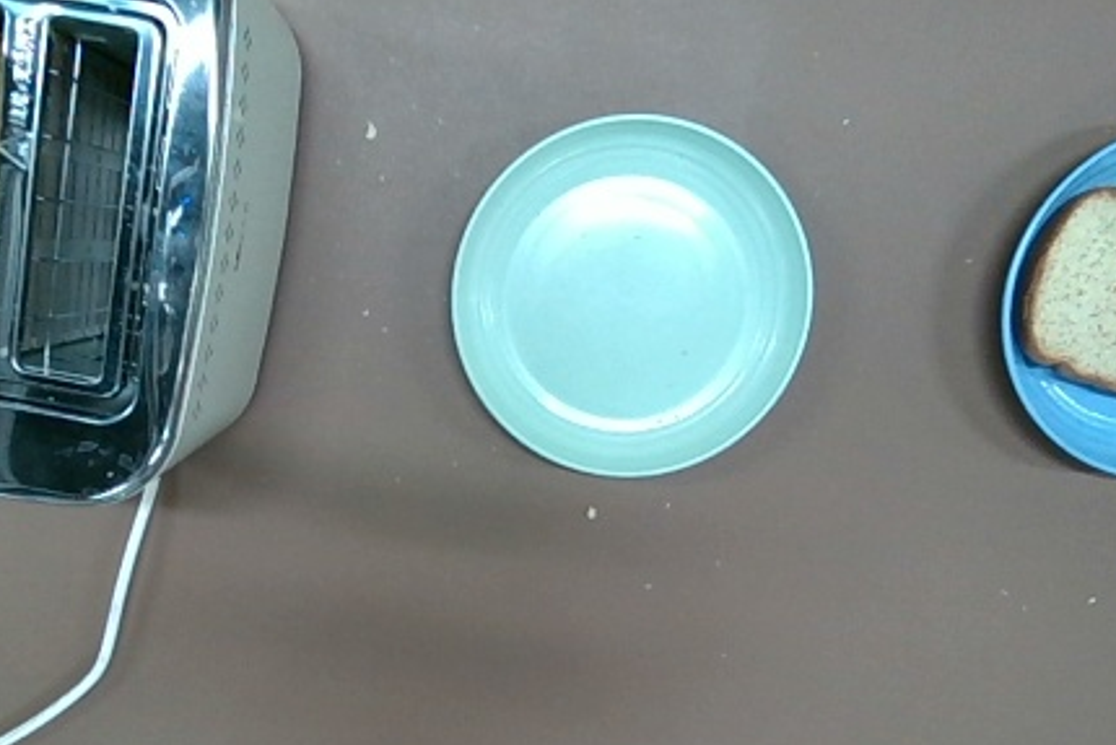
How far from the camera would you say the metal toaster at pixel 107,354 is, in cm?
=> About 40.8 cm from the camera.
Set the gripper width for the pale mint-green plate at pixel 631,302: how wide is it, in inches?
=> The pale mint-green plate at pixel 631,302: about 7.8 in.
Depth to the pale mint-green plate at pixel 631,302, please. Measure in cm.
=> Looks like 57.5 cm.
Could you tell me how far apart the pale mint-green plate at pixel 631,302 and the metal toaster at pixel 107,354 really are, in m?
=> Roughly 0.298 m.
